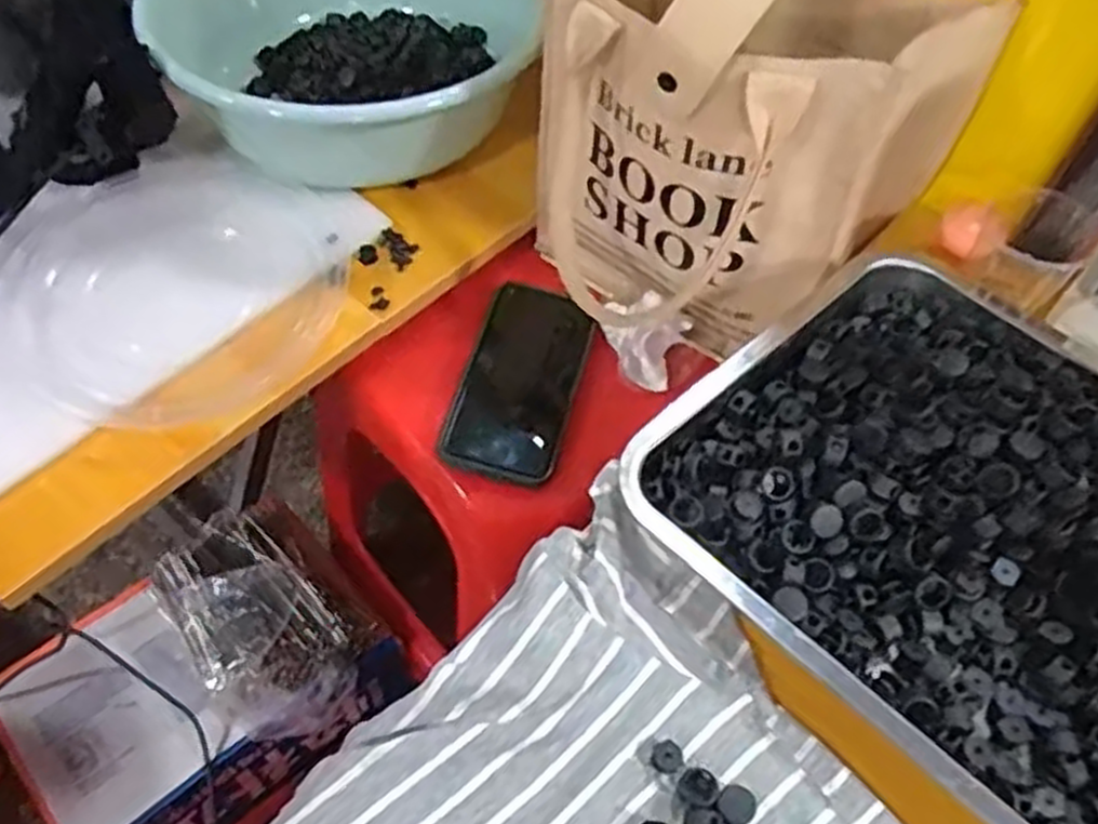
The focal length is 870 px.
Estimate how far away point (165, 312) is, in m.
0.588
